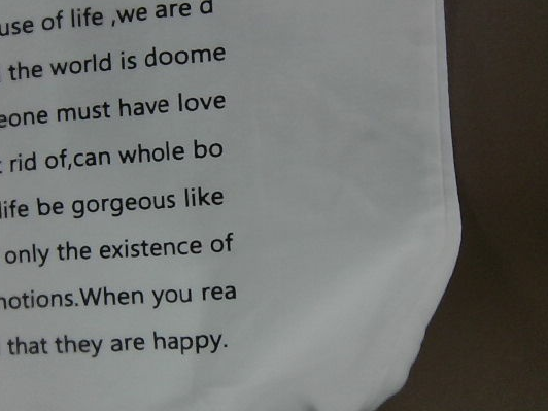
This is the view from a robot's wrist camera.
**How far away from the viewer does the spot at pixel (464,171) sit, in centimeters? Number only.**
20.9

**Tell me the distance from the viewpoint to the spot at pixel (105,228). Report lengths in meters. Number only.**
0.225

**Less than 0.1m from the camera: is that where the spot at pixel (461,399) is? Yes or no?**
no

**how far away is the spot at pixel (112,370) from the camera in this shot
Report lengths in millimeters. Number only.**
226

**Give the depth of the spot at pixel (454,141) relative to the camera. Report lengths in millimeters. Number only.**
210

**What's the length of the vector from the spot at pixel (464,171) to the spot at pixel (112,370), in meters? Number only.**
0.185

